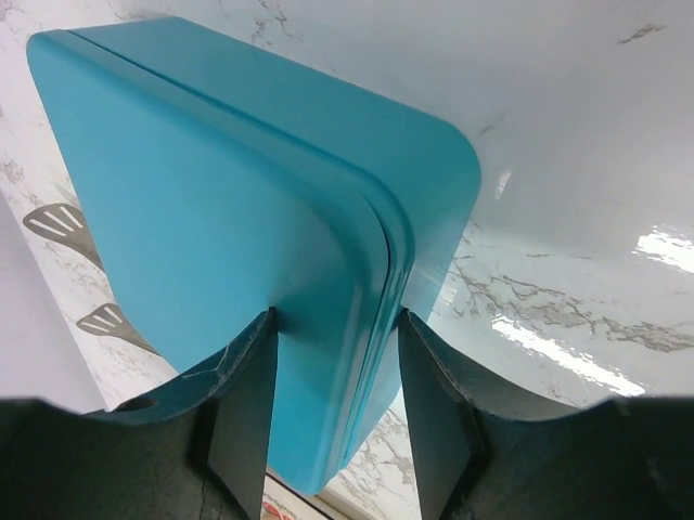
the spot at pixel [298, 51] observed depth: 17 cm.
depth order the spot at pixel [683, 303] vs the spot at pixel [117, 395] - farther: The spot at pixel [117, 395].
distance from camera to the spot at pixel [449, 349]: 11 cm.
